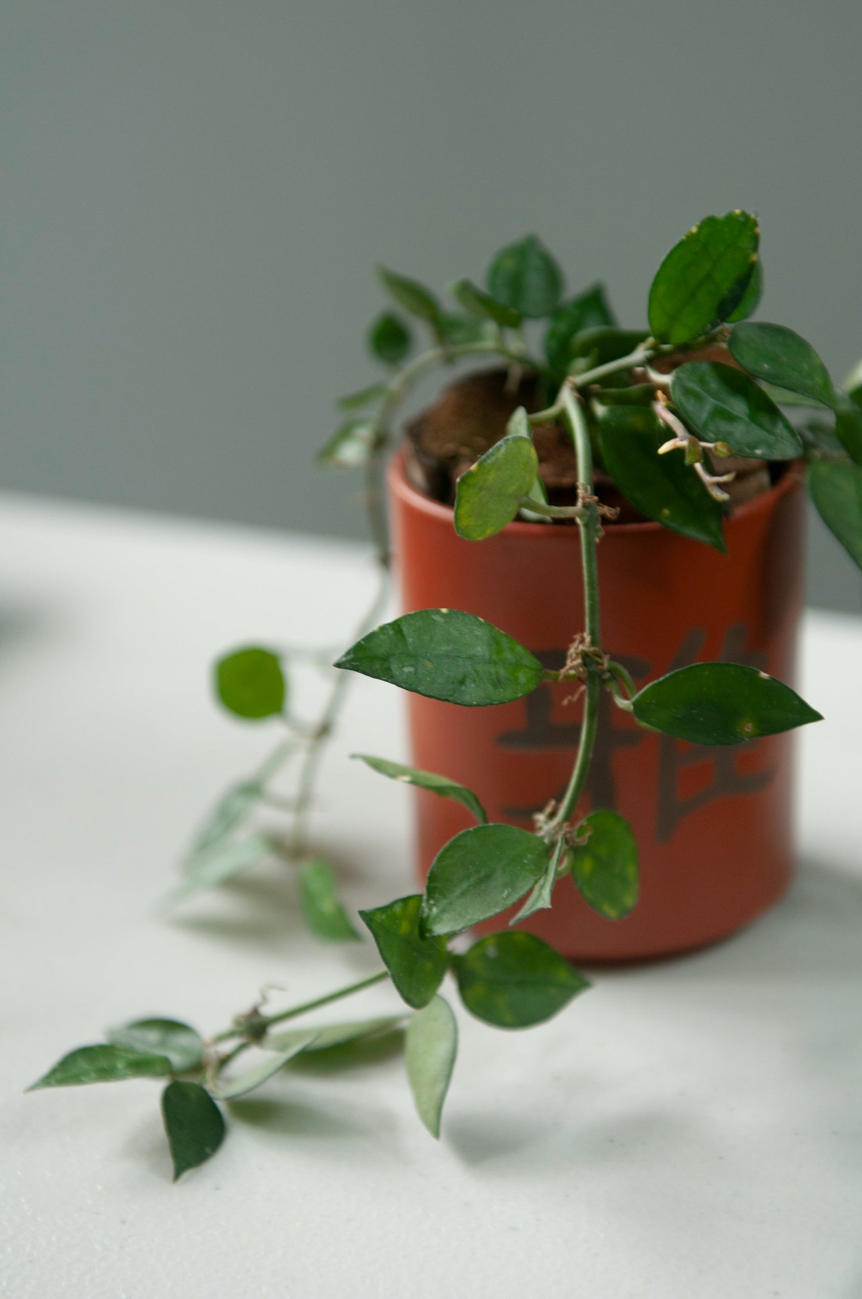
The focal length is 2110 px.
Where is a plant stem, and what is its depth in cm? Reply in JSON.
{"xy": [588, 607], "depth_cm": 36.7}
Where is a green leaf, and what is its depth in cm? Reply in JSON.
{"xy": [447, 659], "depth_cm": 35.6}
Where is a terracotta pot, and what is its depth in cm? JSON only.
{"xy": [635, 766], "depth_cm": 41.8}
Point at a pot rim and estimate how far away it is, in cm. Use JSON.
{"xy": [615, 529], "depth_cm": 39.7}
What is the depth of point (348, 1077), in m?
0.419
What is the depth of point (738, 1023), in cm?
42.9
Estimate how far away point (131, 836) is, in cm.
50.9
